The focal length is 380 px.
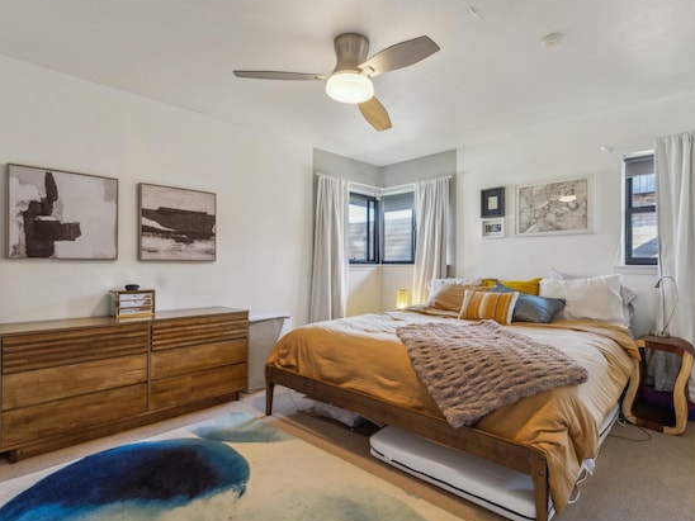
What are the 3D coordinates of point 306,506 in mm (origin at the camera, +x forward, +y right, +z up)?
(1837, -195, -1183)

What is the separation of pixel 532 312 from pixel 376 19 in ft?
7.79

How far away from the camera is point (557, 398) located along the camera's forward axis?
1.65m

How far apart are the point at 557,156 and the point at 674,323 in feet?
5.90

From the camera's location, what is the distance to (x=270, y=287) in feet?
13.7

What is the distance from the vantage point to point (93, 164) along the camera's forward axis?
2991 millimetres

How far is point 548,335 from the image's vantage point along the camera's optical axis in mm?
2527

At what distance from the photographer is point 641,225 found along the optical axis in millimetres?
3246

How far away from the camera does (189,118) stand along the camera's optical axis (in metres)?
3.51

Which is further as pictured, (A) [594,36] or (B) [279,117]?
(B) [279,117]

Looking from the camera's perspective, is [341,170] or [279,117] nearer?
[279,117]

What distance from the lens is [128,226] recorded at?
10.5 ft

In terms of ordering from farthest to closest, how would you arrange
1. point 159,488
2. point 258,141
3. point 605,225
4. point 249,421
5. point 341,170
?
point 341,170 → point 258,141 → point 605,225 → point 249,421 → point 159,488

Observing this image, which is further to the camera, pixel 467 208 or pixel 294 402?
pixel 467 208

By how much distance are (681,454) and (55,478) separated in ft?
11.9

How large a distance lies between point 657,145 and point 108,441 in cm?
466

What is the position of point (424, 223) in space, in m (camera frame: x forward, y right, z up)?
(4.67, 0.96, 0.46)

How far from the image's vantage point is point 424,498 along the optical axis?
6.16 feet

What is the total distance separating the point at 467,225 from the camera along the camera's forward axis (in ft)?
14.4

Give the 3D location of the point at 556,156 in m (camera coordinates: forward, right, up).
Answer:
(3.69, 2.08, 1.03)

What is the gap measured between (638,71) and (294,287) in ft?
11.8

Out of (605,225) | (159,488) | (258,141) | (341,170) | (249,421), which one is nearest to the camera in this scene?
(159,488)

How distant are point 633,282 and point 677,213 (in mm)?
658
